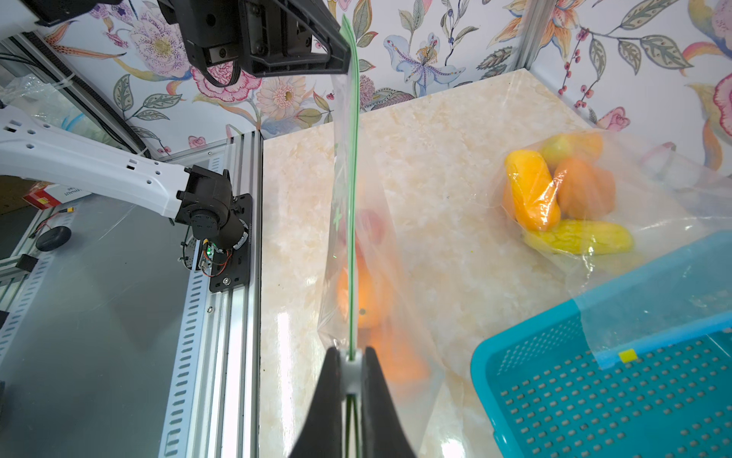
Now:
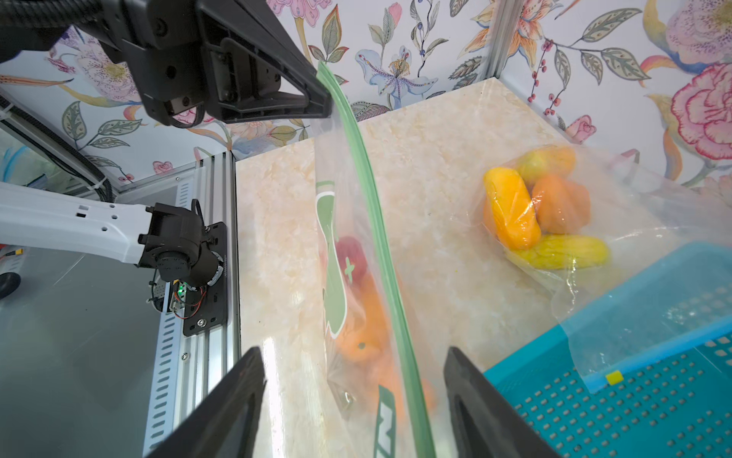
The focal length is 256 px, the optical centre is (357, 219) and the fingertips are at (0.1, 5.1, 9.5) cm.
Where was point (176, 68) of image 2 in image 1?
[215, 17]
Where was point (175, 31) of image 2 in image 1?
out of view
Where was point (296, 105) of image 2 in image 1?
[319, 60]
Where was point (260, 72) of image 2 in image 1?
[291, 31]
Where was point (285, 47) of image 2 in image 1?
[313, 2]
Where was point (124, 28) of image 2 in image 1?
out of view
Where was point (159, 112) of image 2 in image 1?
[199, 60]
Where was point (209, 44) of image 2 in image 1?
out of view
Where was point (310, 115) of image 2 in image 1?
[330, 71]
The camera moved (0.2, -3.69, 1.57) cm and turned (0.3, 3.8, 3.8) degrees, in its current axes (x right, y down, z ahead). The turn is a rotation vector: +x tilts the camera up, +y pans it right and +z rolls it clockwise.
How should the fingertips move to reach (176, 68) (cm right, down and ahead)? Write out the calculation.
Match in image 1: (215, 17)
Lens distortion: small, but non-square pixels can throw off triangulation
Depth by eye: about 14.0 cm
Right of the camera: about -9.9 cm
Down from the camera: about -7.7 cm
From the fingertips = (right, down, depth) - fingertips = (-9.9, -7.7, 14.0) - (0.1, 5.1, 9.5) = (-10.0, -12.8, 4.5) cm
Would the fingertips close on that exact spot? no
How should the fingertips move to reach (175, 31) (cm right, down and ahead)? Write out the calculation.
Match in image 1: out of view, so can't triangulate
Depth by eye: about 12.4 cm
Right of the camera: about -8.8 cm
Down from the camera: about -8.5 cm
From the fingertips = (right, down, depth) - fingertips = (-8.8, -8.5, 12.4) - (0.1, 5.1, 9.5) = (-8.9, -13.6, 2.9) cm
Would the fingertips close on that exact spot? no
